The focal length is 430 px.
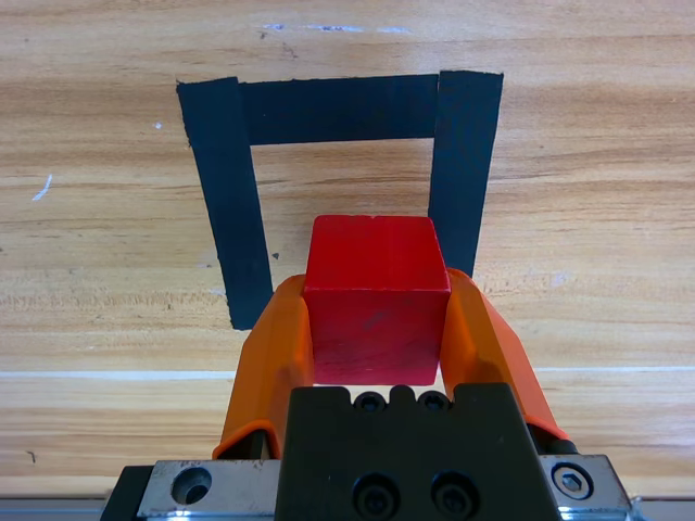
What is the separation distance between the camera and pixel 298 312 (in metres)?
0.113

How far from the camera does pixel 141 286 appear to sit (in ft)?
0.585

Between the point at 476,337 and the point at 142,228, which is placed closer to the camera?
the point at 476,337

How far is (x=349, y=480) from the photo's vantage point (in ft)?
0.208

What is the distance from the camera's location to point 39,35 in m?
0.128

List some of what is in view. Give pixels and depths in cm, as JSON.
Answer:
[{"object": "red cube", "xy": [377, 296], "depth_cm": 11.5}, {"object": "black tape square", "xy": [345, 109], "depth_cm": 13.8}]

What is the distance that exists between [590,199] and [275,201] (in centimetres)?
11.4

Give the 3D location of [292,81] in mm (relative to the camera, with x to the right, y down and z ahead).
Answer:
(-17, -57, 133)

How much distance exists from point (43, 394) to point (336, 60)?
0.219 metres

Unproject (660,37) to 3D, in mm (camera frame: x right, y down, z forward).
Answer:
(92, -67, 124)

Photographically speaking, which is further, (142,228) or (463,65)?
(142,228)

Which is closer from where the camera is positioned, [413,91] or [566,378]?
[413,91]

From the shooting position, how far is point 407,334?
12.3cm

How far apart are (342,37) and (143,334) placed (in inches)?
5.94

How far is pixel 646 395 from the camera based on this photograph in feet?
0.687

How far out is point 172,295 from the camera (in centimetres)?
18.1

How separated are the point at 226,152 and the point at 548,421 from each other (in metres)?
0.124

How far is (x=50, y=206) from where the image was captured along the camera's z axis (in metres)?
0.159
